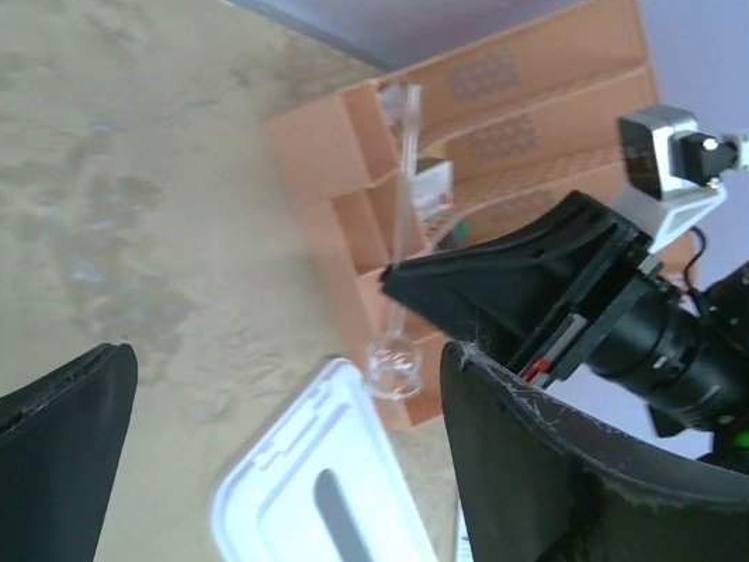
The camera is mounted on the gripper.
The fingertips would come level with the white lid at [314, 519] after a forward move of 92mm.
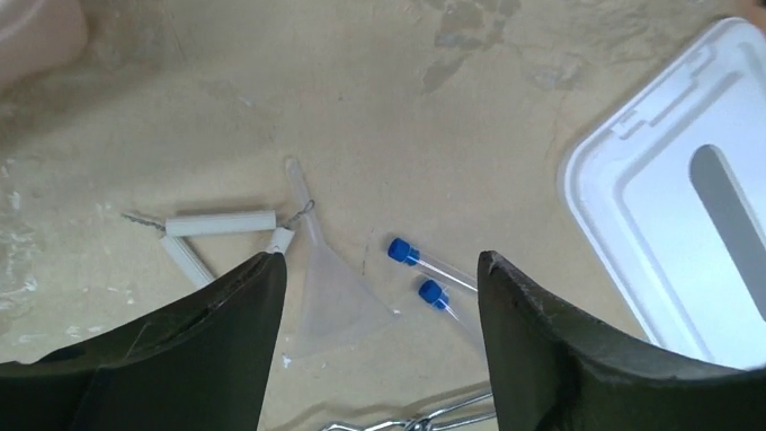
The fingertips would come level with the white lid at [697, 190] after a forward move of 154mm.
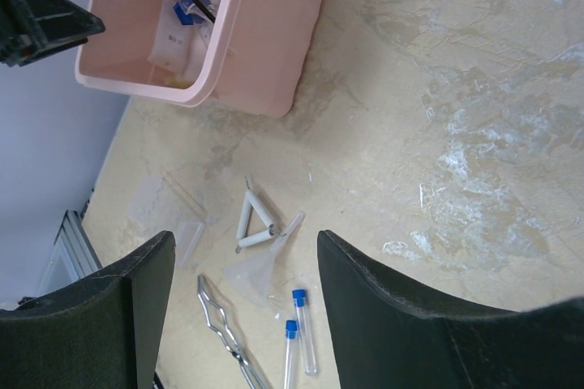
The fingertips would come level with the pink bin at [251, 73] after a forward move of 212mm.
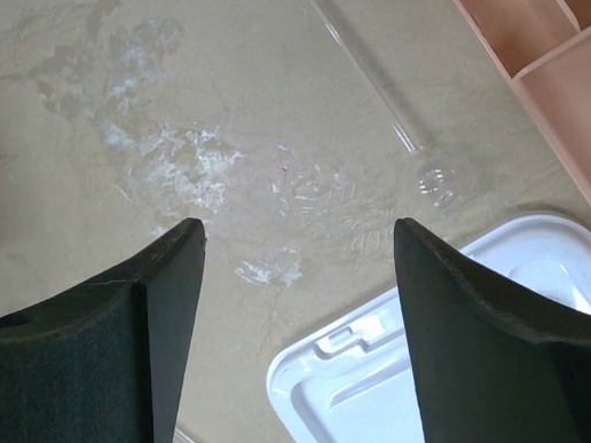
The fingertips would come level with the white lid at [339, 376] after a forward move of 10mm.
